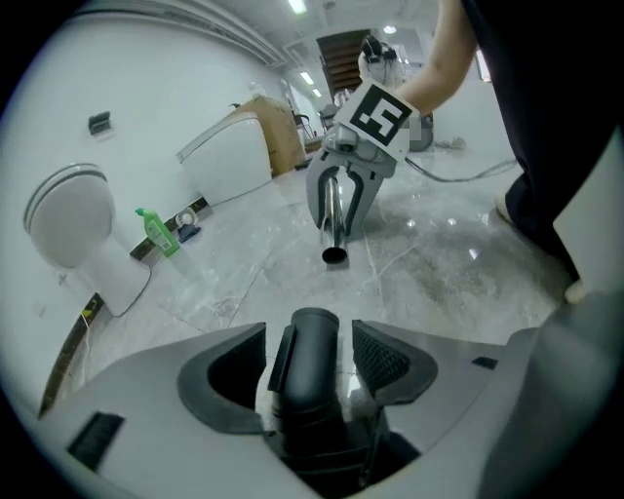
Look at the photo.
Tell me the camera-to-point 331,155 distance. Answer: 7.1 inches
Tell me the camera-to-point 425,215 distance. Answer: 9.2 inches
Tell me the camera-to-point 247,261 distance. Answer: 10.7 inches
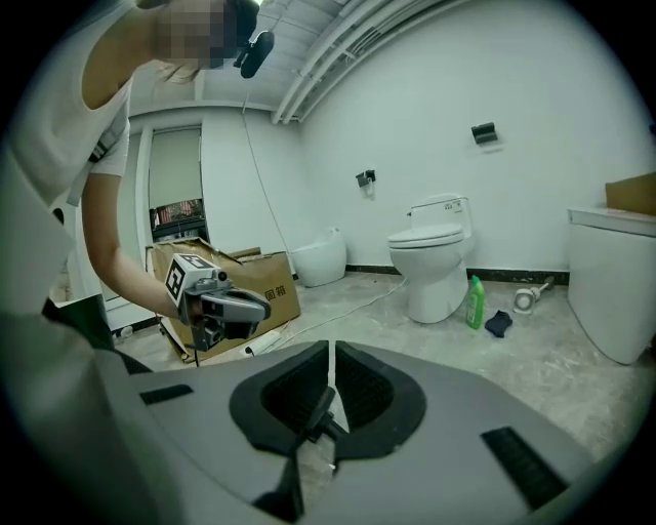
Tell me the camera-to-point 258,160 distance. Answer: 72.8 inches
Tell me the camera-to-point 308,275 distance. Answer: 65.9 inches
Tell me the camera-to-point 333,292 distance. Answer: 55.6 inches
